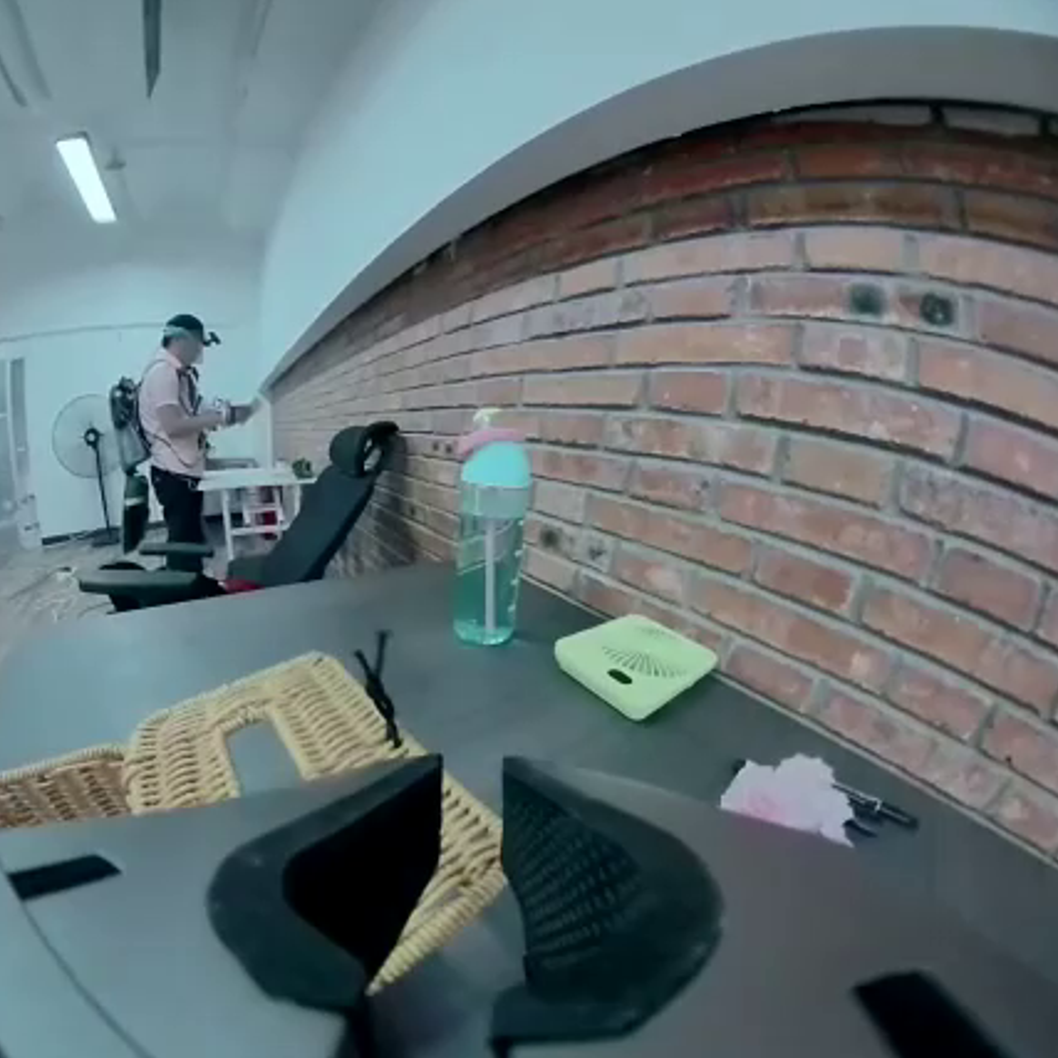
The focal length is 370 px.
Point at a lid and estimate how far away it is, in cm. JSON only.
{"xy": [496, 454], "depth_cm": 38.2}
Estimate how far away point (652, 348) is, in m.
0.417
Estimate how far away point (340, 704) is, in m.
0.337
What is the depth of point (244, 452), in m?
3.609
